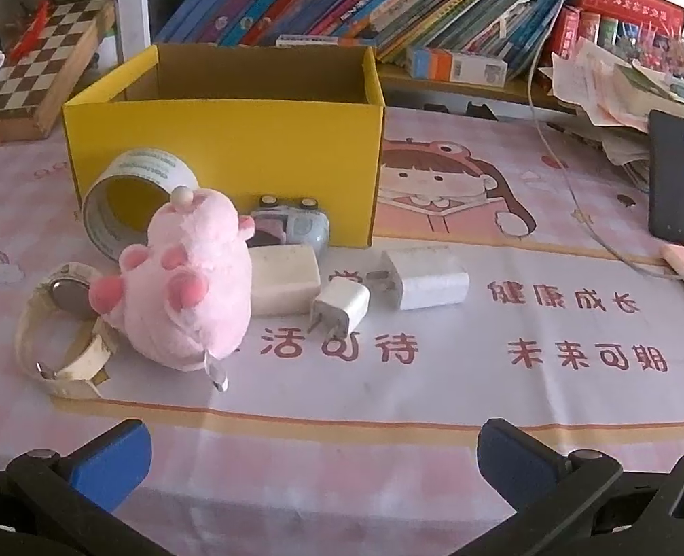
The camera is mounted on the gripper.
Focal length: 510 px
Q: depth from camera for the spot at [387, 453]
Use mm.
A: Roughly 256 mm
Q: In terms of depth, which comes first from the camera: the spot at [642, 30] or the spot at [164, 364]?
A: The spot at [164, 364]
Q: Could you figure out which of the spot at [346, 290] and the spot at [428, 427] is farther away?
A: The spot at [346, 290]
Q: In this picture, how far from the camera is the spot at [370, 257]? Use mm.
A: Roughly 395 mm
Q: Find the distance between the spot at [387, 453] and the spot at [530, 387]. Use mm.
A: Roughly 108 mm
Q: Where along the depth axis is the spot at [530, 387], counting from the camera? Use mm.
A: Roughly 299 mm
